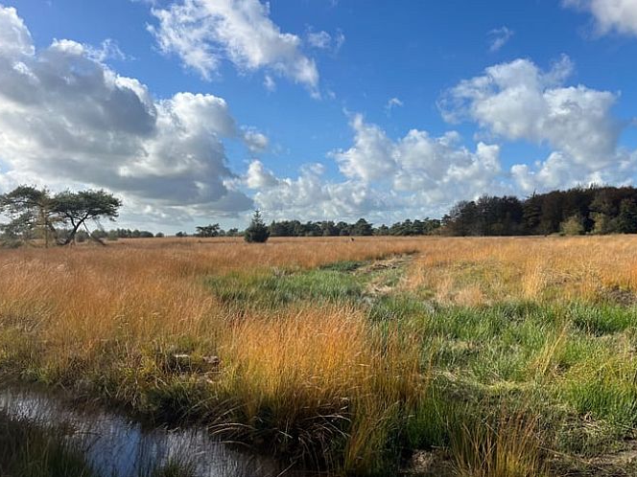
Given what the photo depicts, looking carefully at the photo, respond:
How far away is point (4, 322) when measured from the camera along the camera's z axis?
652 centimetres

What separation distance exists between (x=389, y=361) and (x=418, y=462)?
3.67ft

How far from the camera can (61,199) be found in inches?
1360

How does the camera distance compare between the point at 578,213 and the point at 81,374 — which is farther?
the point at 578,213

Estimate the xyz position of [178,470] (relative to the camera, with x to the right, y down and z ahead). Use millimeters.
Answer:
(-1036, 1735, 2938)

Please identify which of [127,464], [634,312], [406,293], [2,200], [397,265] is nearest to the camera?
[127,464]

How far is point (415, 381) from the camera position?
3.86 metres

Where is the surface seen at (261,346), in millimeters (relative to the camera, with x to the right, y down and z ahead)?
(-621, 1185, 4286)

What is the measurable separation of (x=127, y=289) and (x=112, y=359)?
9.01ft

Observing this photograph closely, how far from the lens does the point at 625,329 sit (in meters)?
5.32

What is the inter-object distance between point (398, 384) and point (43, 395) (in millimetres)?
3915

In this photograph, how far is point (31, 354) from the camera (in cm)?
528

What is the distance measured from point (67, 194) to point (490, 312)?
3939cm

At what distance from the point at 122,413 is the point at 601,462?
437 cm

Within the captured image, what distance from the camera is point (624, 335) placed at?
5.13 meters

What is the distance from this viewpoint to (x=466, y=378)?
4.19 m

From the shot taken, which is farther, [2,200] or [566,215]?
[566,215]

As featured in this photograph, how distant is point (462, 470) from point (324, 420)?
4.21 ft

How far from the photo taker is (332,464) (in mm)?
3105

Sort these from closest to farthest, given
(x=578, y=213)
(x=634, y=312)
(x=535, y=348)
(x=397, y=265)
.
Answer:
(x=535, y=348), (x=634, y=312), (x=397, y=265), (x=578, y=213)

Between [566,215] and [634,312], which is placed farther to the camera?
[566,215]

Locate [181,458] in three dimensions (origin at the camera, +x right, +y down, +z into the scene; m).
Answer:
(-1.09, 1.76, 3.16)

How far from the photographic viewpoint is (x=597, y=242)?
23215 millimetres
